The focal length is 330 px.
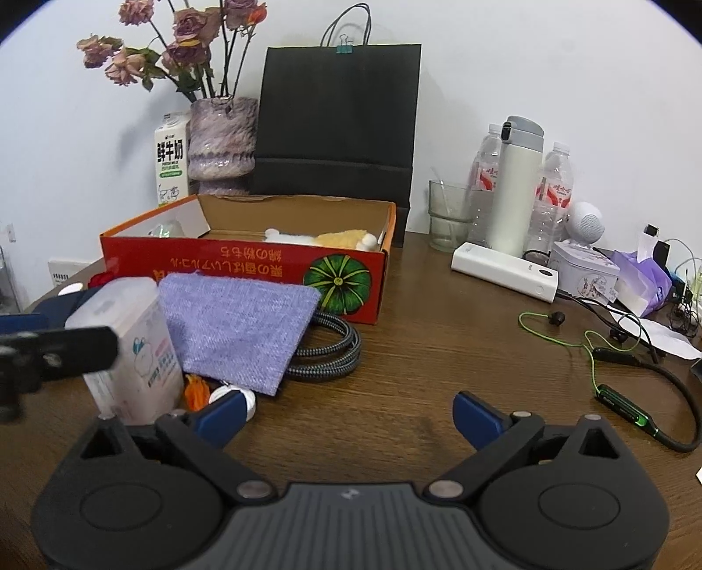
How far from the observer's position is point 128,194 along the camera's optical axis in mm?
661

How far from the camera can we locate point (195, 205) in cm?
48.1

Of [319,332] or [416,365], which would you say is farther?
[319,332]

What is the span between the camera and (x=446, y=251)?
0.504 meters

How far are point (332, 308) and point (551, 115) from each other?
56.1 cm

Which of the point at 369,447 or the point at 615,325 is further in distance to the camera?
the point at 615,325

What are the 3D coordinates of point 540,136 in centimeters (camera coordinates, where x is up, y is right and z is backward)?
(25.8, 26.9, -35.7)

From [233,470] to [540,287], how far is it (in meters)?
0.411

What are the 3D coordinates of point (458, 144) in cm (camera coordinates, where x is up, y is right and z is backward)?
(31.4, 19.5, -51.4)

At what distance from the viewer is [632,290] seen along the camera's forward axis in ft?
1.204

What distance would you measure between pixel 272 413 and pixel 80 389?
0.543 ft

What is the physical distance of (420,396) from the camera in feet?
0.736

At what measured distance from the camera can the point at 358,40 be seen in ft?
1.438

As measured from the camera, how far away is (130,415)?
142 mm

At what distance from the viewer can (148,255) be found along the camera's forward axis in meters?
0.290

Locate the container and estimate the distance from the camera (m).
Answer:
(131, 346), 0.141 m

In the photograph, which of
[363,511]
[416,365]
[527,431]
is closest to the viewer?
[363,511]

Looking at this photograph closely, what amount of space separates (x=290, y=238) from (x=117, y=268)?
0.213 metres
